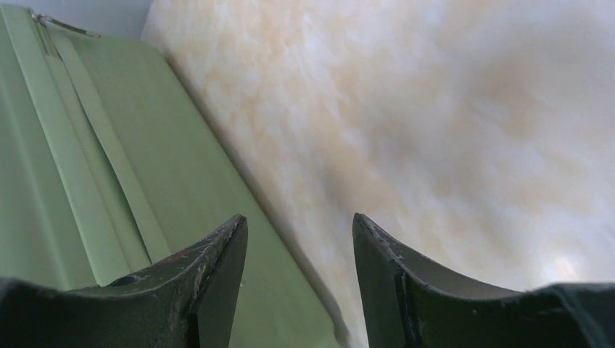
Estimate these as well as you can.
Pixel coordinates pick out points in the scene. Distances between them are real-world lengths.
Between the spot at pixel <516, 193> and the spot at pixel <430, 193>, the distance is 4.2 cm.
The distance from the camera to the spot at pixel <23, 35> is 23.8 cm.
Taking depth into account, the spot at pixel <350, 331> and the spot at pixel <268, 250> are 8.8 cm apart.
